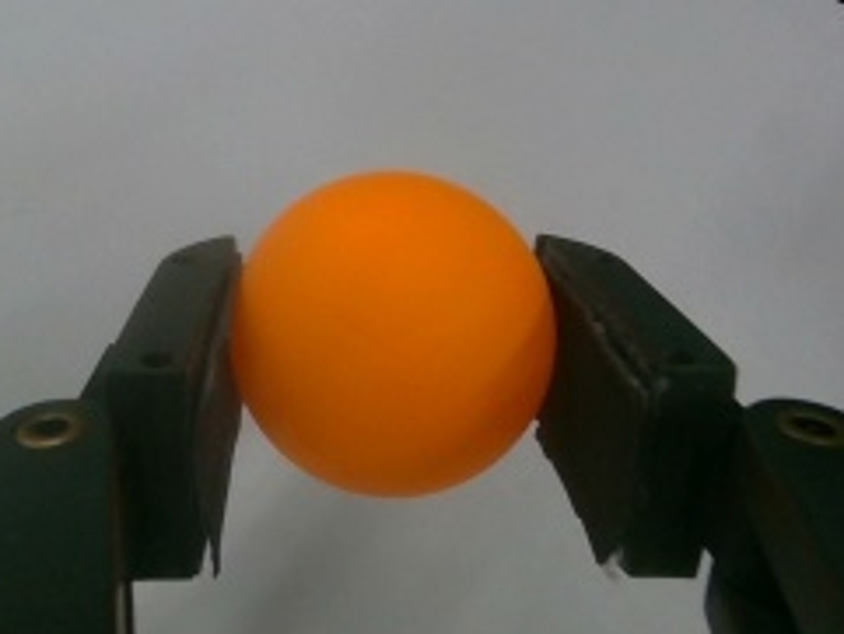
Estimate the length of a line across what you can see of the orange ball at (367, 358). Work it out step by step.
True size ~ 3.4 cm
Opposite edges: (279, 447), (504, 222)
Size in pixels = sqrt((504 - 279)**2 + (447 - 222)**2) = 318 px
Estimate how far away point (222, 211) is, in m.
0.200
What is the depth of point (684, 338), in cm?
7.3
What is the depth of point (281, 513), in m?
0.155
